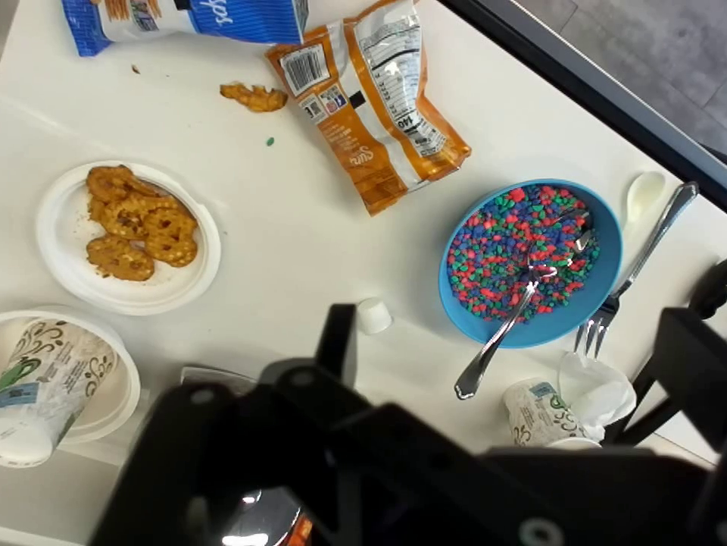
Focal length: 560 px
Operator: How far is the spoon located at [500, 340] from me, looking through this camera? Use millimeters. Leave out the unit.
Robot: 531
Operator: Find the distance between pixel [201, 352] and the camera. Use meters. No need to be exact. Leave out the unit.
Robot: 0.59
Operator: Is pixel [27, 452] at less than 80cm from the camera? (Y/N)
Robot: Y
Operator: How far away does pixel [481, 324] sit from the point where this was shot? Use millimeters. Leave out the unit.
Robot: 545
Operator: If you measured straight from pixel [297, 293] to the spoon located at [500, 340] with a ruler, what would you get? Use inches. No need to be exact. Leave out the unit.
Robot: 8
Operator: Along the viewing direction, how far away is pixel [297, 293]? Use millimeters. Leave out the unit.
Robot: 567
